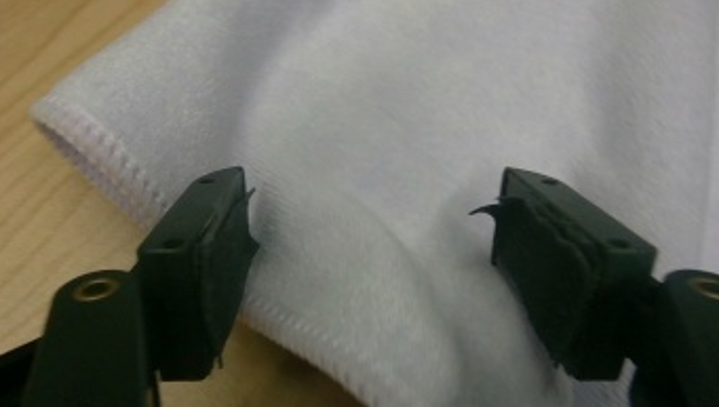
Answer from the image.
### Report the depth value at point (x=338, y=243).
9.4 centimeters

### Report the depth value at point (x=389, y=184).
10.6 centimeters

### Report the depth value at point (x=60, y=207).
10.9 centimeters

